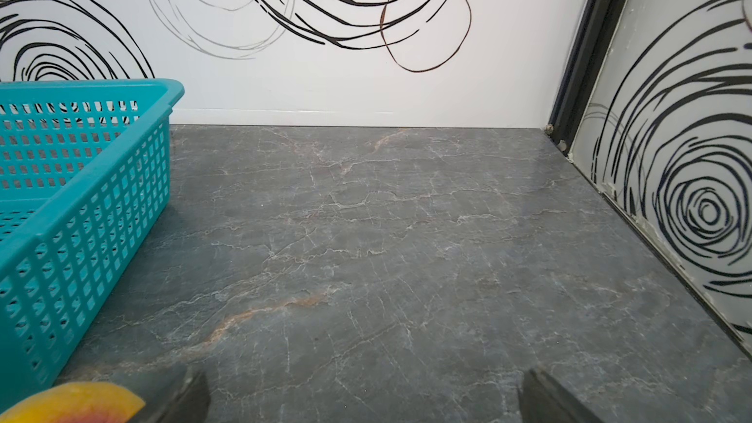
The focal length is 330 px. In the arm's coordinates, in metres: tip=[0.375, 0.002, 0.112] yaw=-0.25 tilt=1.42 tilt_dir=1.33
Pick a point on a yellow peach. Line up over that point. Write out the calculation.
Yellow peach: at (57, 421)
Spot straight below the gripper: below the picture
Offset right in the picture: about -0.114 m
Offset up in the picture: about -0.002 m
Picture right, in the arm's axes = (cos(yaw), sin(yaw)) = (cos(-0.25), sin(-0.25)) = (0.969, -0.247)
Picture up, in the arm's axes = (-sin(yaw), cos(yaw)) = (0.247, 0.969)
Move = offset right * picture right + offset up * picture up = -0.114 * (0.969, -0.247) + (-0.002) * (0.247, 0.969) = (-0.111, 0.026) m
New position = tip + move = (0.375, 0.002) + (-0.111, 0.026) = (0.264, 0.028) m
Length of the move = sqrt((-0.111)^2 + 0.026^2) = 0.114 m
Lined up to begin with (within 0.02 m)? 0.114 >= 0.02, so no
